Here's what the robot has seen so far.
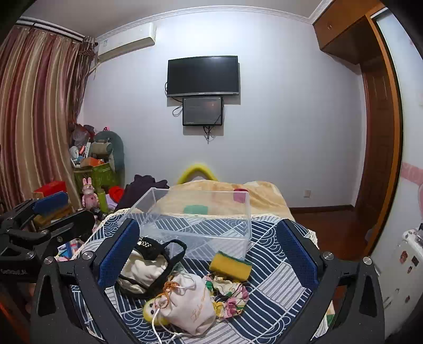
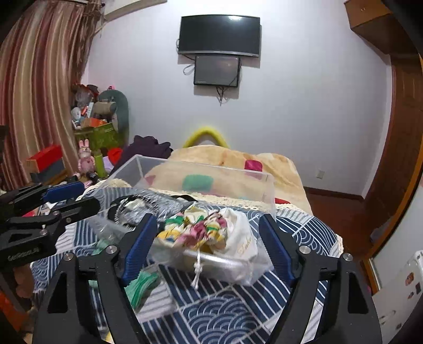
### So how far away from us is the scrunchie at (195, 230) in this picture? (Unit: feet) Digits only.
0.5

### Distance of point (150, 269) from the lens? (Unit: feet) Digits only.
0.6

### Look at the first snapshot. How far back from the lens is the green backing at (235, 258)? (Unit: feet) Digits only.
0.8

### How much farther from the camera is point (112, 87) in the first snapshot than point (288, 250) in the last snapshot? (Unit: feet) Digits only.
4.9

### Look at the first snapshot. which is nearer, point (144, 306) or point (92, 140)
point (144, 306)

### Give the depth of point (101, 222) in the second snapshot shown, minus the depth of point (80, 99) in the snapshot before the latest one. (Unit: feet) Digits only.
-4.4

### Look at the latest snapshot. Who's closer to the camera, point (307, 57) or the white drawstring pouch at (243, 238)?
white drawstring pouch at (243, 238)

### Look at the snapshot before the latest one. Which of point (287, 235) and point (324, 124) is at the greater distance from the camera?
point (324, 124)

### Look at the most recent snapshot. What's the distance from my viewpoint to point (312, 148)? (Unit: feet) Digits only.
4.6

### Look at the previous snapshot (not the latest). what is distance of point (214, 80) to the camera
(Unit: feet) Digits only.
4.6

